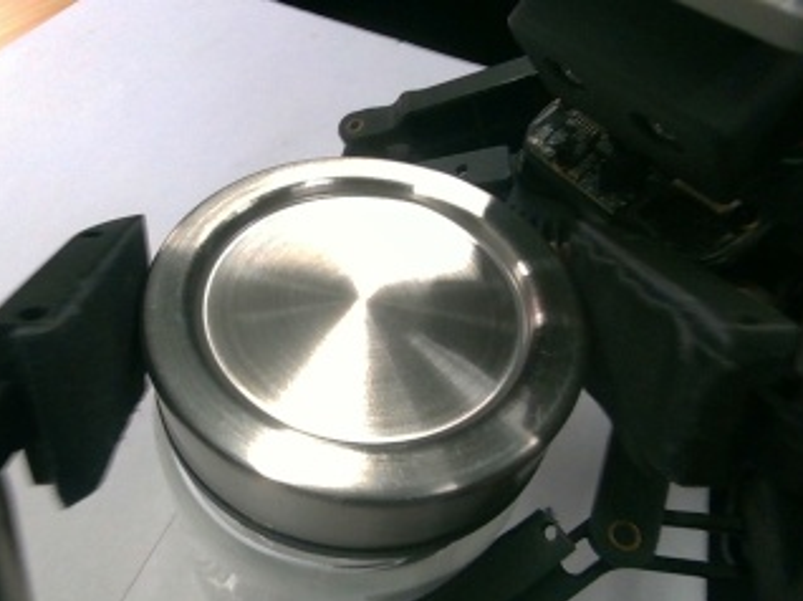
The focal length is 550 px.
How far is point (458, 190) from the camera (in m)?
0.101
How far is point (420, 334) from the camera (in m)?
0.086
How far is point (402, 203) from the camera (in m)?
0.101
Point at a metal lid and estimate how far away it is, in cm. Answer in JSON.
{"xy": [364, 334], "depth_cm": 8.6}
